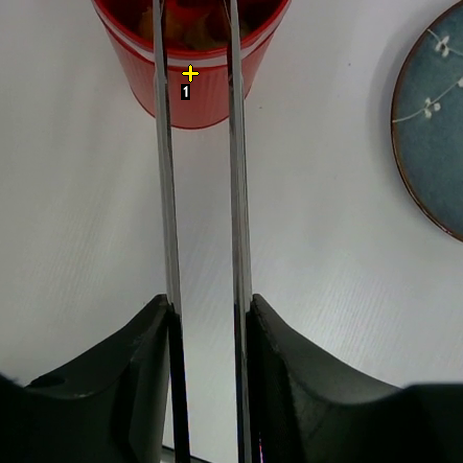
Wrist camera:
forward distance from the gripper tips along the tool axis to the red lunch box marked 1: 5.0 inches
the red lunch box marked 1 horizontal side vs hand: left
